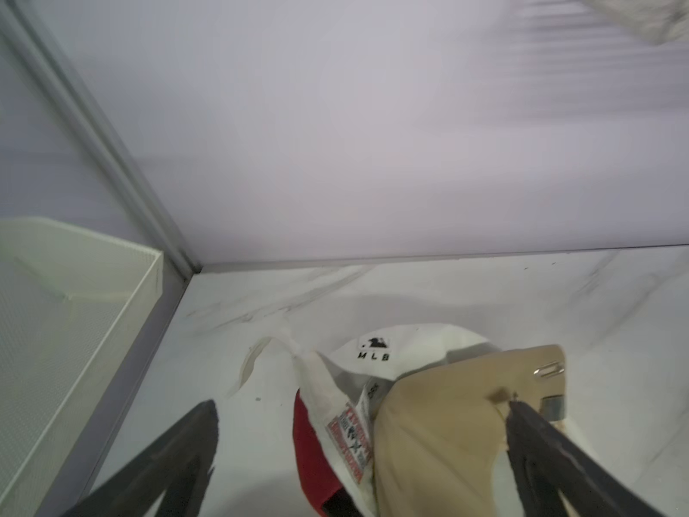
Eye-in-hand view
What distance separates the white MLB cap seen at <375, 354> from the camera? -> 24.7 centimetres
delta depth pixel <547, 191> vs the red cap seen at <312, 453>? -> 18.3 centimetres
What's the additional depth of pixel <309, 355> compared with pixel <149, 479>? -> 14.0 centimetres
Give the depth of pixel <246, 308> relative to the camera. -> 45.2 centimetres
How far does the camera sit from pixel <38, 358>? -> 28.5 centimetres
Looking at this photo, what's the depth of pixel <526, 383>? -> 22.5 centimetres
